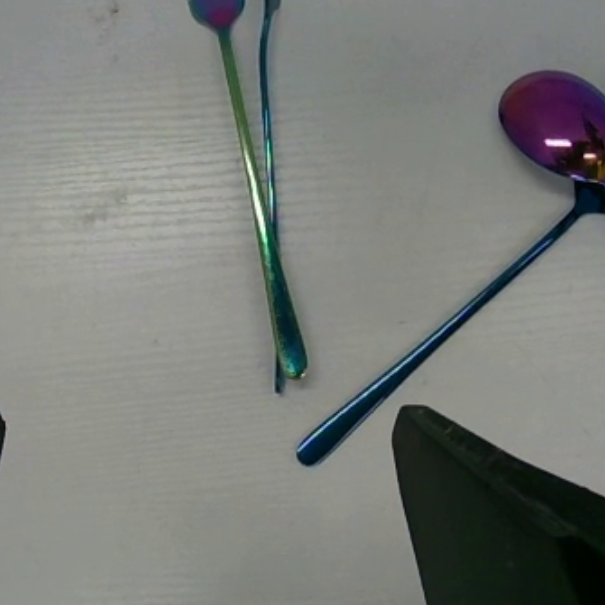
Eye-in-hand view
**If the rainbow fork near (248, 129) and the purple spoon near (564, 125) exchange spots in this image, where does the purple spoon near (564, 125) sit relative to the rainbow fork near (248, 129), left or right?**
Left.

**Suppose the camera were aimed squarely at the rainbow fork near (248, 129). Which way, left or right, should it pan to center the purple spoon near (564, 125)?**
Right.

